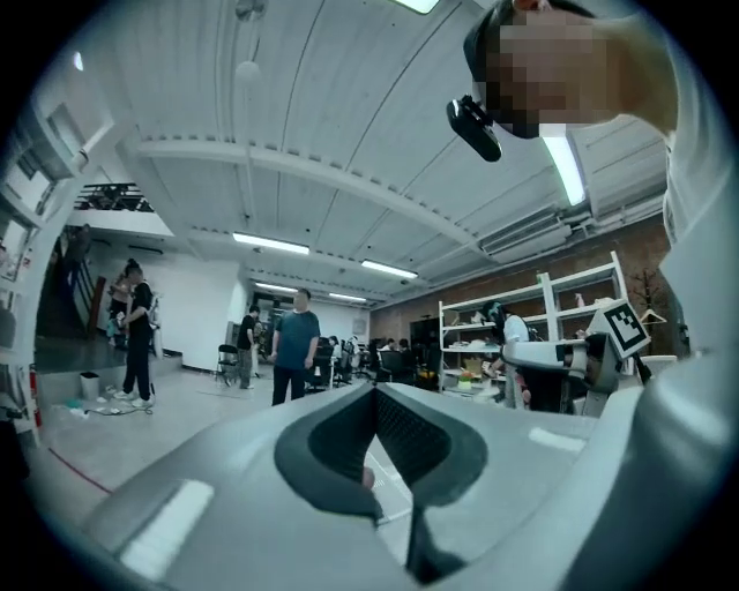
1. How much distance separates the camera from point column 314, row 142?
1.33 m.
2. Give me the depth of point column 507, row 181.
1.52 m.
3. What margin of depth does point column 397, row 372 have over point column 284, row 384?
1.28 m.
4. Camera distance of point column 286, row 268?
4.42 m.
